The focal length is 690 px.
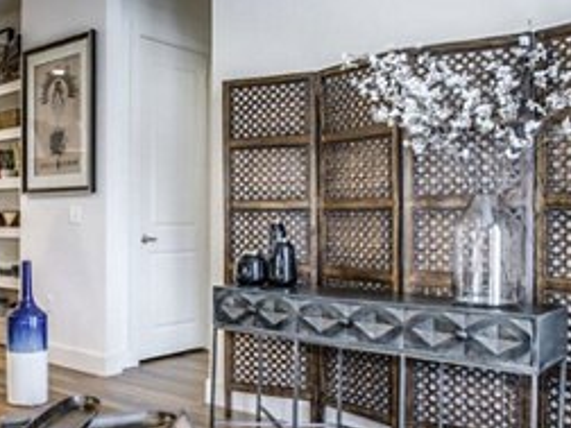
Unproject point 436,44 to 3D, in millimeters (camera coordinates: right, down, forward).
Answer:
(632, -747, 3314)

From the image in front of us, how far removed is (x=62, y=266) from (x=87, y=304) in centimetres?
38

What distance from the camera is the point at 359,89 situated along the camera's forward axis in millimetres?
3439

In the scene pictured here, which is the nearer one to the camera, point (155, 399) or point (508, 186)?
point (508, 186)

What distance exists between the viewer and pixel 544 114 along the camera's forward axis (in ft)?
9.75

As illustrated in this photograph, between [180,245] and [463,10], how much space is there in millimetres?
2795

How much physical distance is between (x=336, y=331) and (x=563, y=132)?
1157 mm

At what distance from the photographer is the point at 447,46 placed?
3185 mm

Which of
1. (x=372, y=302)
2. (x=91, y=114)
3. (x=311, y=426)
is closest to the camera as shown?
(x=372, y=302)

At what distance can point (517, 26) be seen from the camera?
3.18 m

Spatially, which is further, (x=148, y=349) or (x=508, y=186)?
(x=148, y=349)

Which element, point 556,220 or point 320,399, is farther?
point 320,399

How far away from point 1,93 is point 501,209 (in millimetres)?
4356

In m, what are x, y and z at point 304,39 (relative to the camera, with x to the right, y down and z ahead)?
(0.08, -0.91, 3.76)

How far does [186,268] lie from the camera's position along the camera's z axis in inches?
213

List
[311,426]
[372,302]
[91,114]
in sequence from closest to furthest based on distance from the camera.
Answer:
[372,302] → [311,426] → [91,114]

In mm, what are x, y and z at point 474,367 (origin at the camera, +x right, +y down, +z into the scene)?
(733, 626, 3026)

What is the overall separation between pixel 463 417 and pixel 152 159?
2.85m

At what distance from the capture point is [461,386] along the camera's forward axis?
3.18 metres

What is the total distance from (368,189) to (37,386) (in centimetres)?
184

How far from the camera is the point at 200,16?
18.4ft

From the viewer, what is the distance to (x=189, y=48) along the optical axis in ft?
17.9

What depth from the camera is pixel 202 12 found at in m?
5.61
